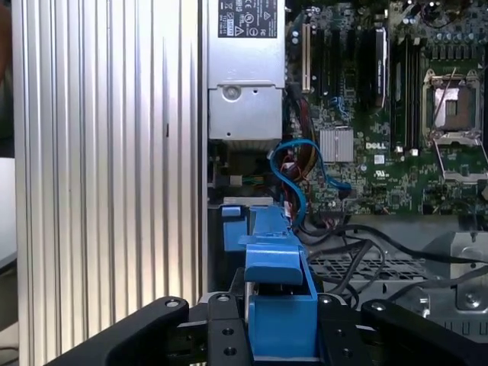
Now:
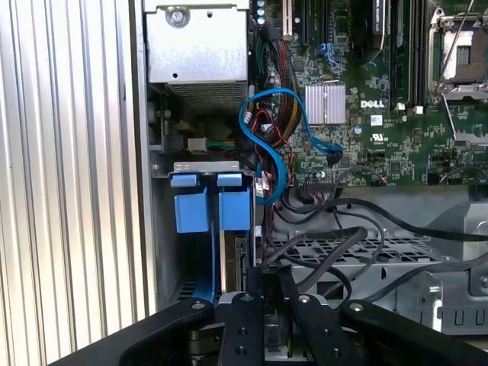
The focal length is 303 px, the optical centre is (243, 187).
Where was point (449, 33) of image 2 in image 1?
[439, 90]
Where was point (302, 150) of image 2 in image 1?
[316, 183]
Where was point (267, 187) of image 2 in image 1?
[289, 215]
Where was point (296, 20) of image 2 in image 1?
[313, 77]
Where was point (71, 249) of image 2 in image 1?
[117, 262]
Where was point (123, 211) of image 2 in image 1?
[163, 230]
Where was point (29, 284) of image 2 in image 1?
[80, 290]
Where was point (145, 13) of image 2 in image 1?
[208, 89]
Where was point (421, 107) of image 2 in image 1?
[416, 150]
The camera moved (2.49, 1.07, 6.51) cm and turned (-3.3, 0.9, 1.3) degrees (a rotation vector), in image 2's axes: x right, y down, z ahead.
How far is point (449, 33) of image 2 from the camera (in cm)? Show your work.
Same point in image 1: (439, 90)
Lens distortion: small
Without the rotation = (439, 90) rotated by (3.3, -0.9, -1.3) degrees = (434, 67)
Disparity in y = 67 − 33 = 34 px
Pixels from centre = 67 − 187 = -120 px
Depth = (focal length × move down − pixels from centre × move ahead) / disparity = (303 × 1.07 − (-120) × 6.51) / 34 = (324.21 − (-781.2)) / 34 = 1105.41 / 34 = 32.5 cm
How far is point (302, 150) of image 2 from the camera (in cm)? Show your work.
Same point in image 1: (316, 183)
Lens distortion: small
Without the rotation = (316, 183) rotated by (3.3, -0.9, -1.3) degrees = (311, 164)
Disparity in y = 164 − 150 = 14 px
Pixels from centre = 164 − 187 = -23 px
Depth = (focal length × move down − pixels from centre × move ahead) / disparity = (303 × 1.07 − (-23) × 6.51) / 14 = (324.21 − (-149.73)) / 14 = 473.94 / 14 = 33.9 cm
